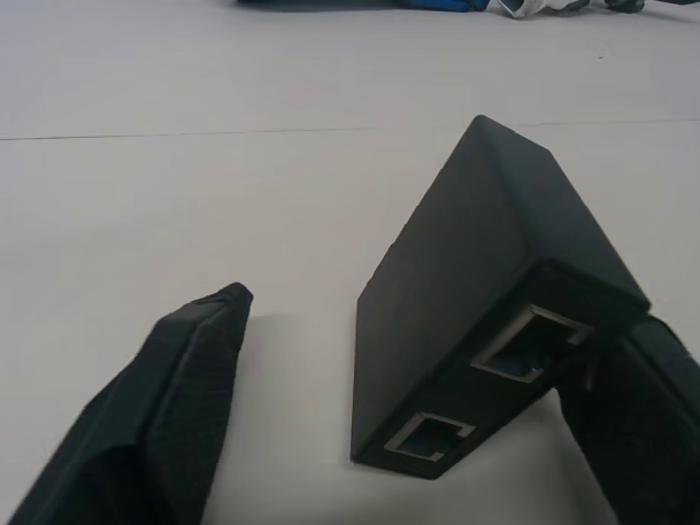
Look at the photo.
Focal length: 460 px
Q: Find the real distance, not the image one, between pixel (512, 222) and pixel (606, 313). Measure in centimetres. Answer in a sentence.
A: In the real scene, pixel (512, 222) and pixel (606, 313) are separated by 1.8 centimeters, point to point.
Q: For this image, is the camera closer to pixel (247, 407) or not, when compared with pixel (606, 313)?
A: nope
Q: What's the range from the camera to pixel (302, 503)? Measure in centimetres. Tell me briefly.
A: The photo places pixel (302, 503) at a depth of 8.1 centimeters.
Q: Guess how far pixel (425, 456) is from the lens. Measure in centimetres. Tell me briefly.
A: Measured from the camera, pixel (425, 456) is 8.0 centimeters away.
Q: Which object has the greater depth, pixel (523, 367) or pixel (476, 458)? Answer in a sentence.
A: Between pixel (523, 367) and pixel (476, 458), the greater distance from the camera belongs to pixel (476, 458).
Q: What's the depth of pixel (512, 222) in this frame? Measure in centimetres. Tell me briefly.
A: The z-distance from the camera to pixel (512, 222) is 6.5 centimeters.
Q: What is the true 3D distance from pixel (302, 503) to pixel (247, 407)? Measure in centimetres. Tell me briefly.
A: The 3D distance between pixel (302, 503) and pixel (247, 407) comes to 2.3 centimeters.
